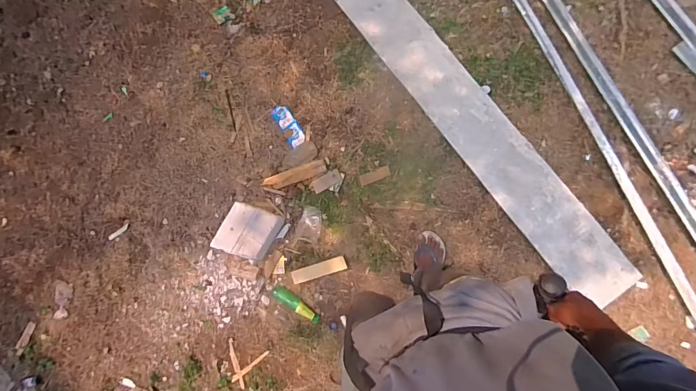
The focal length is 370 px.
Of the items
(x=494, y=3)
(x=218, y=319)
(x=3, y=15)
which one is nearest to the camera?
(x=494, y=3)

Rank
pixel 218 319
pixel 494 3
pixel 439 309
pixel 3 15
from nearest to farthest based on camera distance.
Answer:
pixel 439 309
pixel 494 3
pixel 218 319
pixel 3 15

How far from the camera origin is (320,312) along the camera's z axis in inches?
58.12

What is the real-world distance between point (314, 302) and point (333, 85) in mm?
877

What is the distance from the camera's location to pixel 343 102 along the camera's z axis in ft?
4.941

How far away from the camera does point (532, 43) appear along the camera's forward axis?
53.96 inches

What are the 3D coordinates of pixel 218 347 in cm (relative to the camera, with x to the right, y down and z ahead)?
(-53.3, 62.6, 153.1)

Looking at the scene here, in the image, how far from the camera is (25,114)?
5.772 ft

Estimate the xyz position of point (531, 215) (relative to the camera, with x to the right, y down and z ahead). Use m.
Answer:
(0.627, 0.069, 1.274)

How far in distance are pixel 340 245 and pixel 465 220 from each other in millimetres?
485

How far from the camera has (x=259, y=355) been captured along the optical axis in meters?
1.504

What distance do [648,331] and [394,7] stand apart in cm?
142.1

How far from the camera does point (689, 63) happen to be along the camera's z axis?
1.290 m

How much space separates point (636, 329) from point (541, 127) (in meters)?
0.721

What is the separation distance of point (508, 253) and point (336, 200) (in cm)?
66.1

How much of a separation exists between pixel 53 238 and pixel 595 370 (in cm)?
204.2

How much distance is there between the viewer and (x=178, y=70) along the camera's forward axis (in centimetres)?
164.7

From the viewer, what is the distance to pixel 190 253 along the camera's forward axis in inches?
63.92

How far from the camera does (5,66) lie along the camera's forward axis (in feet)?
5.805

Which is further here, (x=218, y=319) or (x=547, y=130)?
(x=218, y=319)

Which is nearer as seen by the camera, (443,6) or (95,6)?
(443,6)

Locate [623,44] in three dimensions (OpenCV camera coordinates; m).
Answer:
(0.981, -0.535, 1.325)

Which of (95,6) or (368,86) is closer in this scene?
(368,86)
